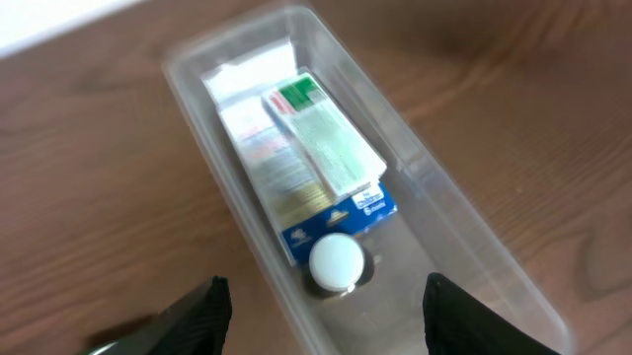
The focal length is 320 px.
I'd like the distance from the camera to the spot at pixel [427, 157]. It's 320mm away.
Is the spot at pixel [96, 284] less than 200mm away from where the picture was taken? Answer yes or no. no
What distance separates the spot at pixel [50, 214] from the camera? Depth: 312mm.
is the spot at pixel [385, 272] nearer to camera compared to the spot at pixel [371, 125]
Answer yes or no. yes
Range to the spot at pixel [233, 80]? 307mm, roughly.
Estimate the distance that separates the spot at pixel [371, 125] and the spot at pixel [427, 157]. Somewhere around 65mm.
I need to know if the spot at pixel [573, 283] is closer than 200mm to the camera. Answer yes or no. no
